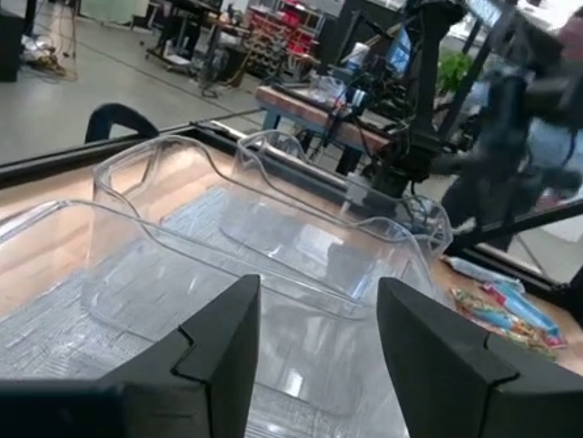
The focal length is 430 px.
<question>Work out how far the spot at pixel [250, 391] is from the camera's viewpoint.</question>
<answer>90 millimetres or so.</answer>
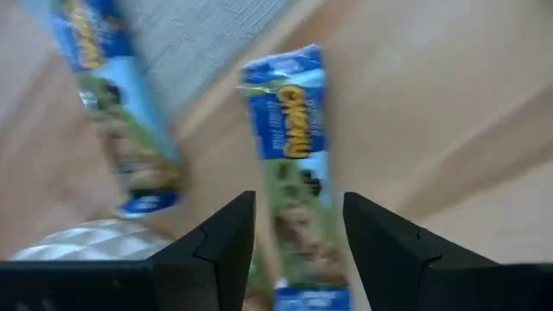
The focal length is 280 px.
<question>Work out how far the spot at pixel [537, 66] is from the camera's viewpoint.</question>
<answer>123 millimetres or so.</answer>
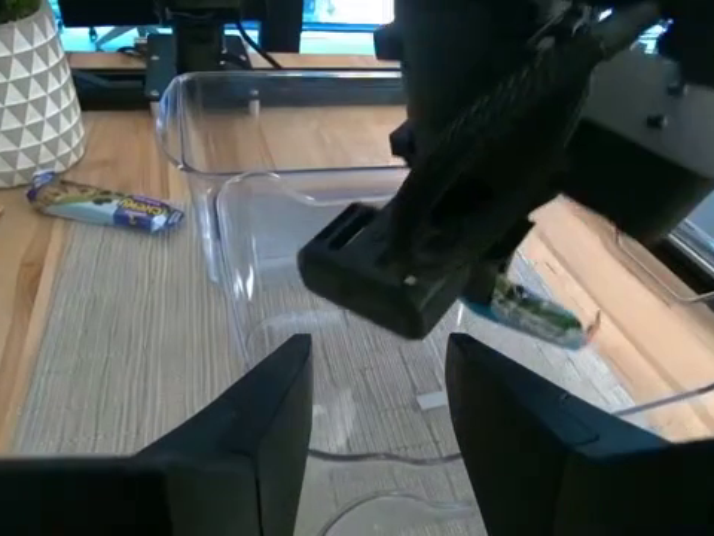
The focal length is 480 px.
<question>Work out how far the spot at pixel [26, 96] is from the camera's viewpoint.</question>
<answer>363 millimetres or so.</answer>
